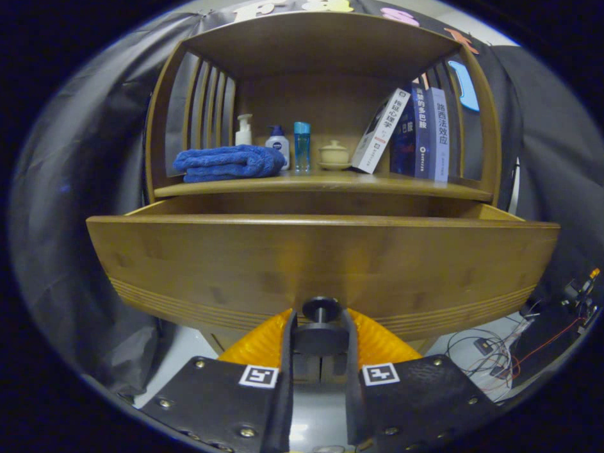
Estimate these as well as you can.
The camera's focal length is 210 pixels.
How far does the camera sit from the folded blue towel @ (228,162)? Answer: Around 0.297 m
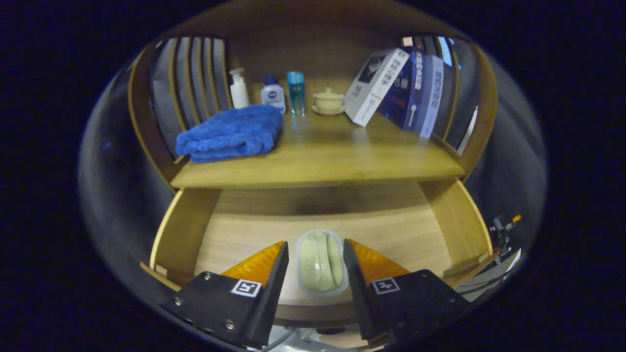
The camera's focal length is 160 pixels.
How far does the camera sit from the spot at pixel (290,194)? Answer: Around 0.331 m
